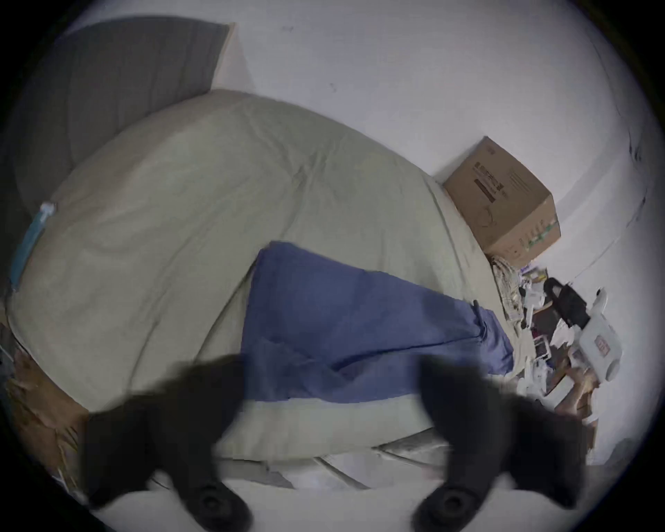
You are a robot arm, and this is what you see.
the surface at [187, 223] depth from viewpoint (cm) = 21.7
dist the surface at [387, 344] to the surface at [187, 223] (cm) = 31.8
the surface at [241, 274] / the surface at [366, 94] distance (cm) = 104.0
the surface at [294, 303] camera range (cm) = 22.0
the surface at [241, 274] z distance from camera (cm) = 22.0
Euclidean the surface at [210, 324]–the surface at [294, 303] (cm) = 9.7
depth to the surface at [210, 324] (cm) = 17.4
